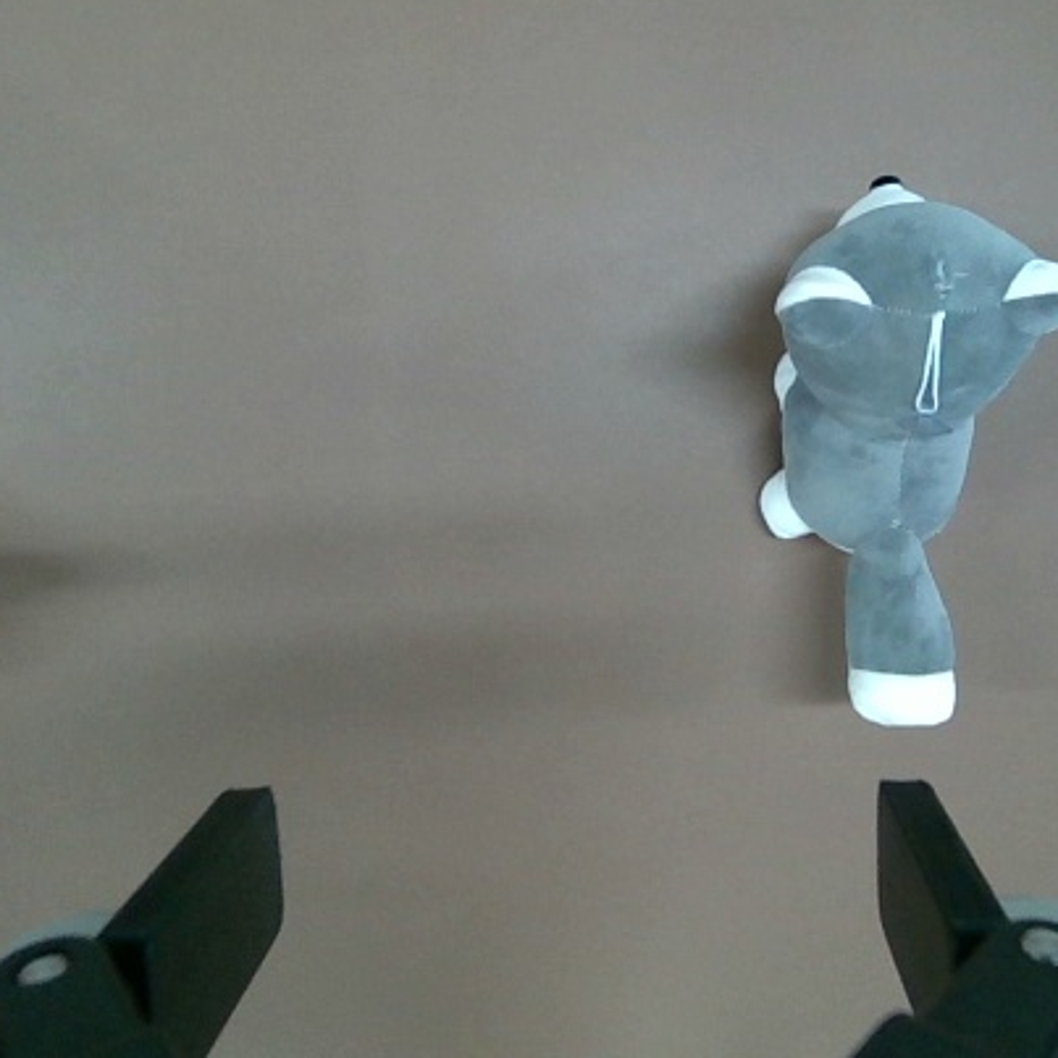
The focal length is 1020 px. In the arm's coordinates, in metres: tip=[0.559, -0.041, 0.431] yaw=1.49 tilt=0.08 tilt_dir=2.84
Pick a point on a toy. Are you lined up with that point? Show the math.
Toy: pixel (917, 308)
Where the gripper would land: (609, 505)
Offset right in the picture ≈ 0.136 m
Offset up in the picture ≈ 0.100 m
Picture right, in the arm's axes = (cos(yaw), sin(yaw)) = (cos(1.49), sin(1.49)) = (0.081, 0.997)
Picture up, in the arm's axes = (-sin(yaw), cos(yaw)) = (-0.997, 0.081)
Move = offset right * picture right + offset up * picture up = 0.136 * (0.081, 0.997) + 0.100 * (-0.997, 0.081) = (-0.089, 0.144) m
New position = tip + move = (0.559, -0.041) + (-0.089, 0.144) = (0.470, 0.103) m
Length of the move = sqrt((-0.089)^2 + 0.144^2) = 0.169 m
Lined up (within 0.02 m)? 0.169 >= 0.02, so no
